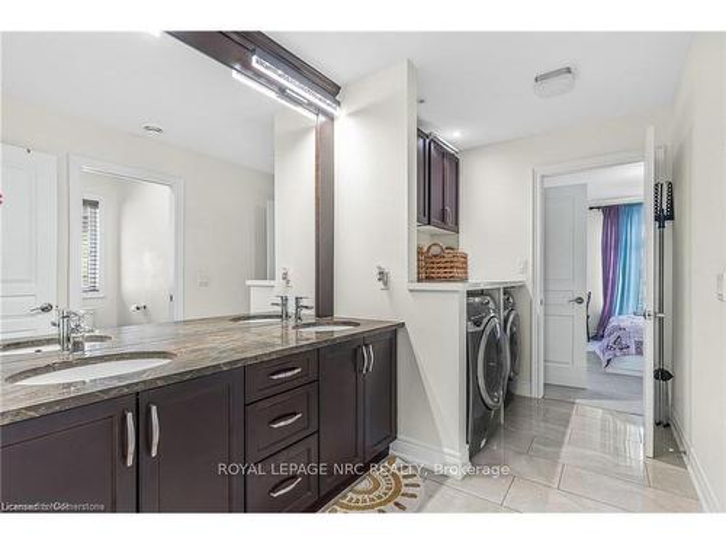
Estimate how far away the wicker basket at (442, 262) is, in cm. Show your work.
Edge pixels: (417, 262), (468, 262)
Real size ~ 34.7 cm
Size in the image = 468 - 417 = 51 px
Focal length ~ 360 px
Depth = focal length * real size / size in the image = 360 * 34.7 / 51 = 244.9 cm
